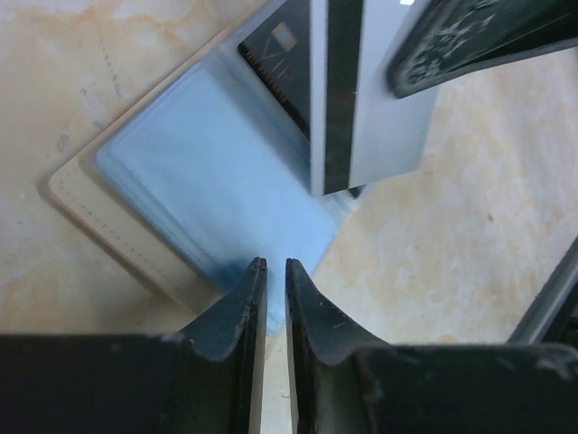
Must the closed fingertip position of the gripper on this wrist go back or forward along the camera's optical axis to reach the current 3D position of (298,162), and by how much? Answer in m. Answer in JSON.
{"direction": "forward", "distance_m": 0.022}

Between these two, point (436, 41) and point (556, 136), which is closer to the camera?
point (436, 41)

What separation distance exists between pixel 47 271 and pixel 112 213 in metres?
0.03

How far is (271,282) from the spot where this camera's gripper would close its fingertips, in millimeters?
12

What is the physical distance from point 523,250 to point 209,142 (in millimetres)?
283

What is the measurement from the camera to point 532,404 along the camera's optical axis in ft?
0.10

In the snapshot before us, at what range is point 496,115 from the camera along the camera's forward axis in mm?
311

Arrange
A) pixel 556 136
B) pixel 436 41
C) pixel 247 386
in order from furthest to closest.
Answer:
pixel 556 136 → pixel 436 41 → pixel 247 386

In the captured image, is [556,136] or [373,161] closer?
[373,161]

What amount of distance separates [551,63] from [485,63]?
33.2 cm

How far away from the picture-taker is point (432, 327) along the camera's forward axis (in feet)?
0.77

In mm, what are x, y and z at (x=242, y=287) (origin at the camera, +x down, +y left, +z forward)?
(20, 13, 112)

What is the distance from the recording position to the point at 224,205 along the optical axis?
5.79 inches

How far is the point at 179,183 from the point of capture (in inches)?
5.37

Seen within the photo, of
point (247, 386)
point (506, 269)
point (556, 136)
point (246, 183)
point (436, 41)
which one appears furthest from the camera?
point (556, 136)

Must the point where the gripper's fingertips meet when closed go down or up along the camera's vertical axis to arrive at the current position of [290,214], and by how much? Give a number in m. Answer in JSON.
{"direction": "up", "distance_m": 0.020}

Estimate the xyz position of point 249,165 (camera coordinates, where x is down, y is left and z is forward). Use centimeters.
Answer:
(-2.1, 1.6, 15.6)

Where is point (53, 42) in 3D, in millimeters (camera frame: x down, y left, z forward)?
(-58, 78, 125)

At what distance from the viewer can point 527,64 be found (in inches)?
14.11

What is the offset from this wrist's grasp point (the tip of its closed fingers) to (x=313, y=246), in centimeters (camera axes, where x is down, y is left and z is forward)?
(-0.6, -1.6, 2.5)

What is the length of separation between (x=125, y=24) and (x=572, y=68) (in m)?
0.47

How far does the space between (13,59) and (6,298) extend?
7.4cm

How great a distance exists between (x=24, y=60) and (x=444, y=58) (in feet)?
0.46

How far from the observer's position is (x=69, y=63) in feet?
0.42

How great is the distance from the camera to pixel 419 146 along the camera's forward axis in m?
0.17

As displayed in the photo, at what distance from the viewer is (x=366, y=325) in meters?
0.20

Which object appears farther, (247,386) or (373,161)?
(373,161)
